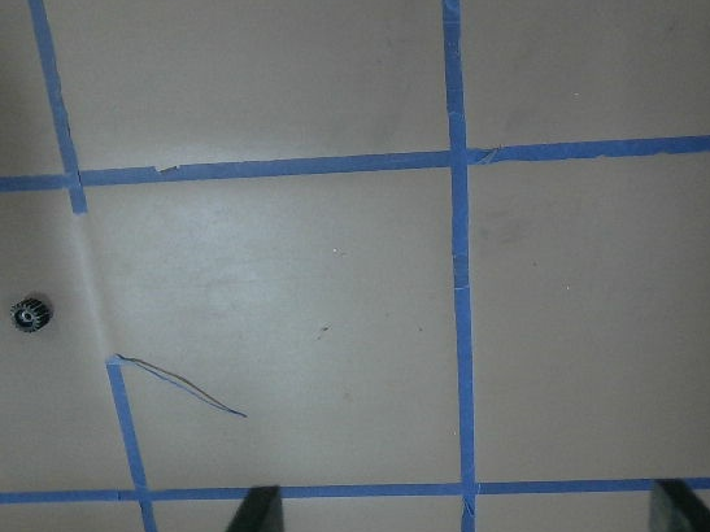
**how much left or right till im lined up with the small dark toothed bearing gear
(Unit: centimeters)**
27.6 centimeters to the left

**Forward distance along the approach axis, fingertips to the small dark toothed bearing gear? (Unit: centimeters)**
25.0 centimeters

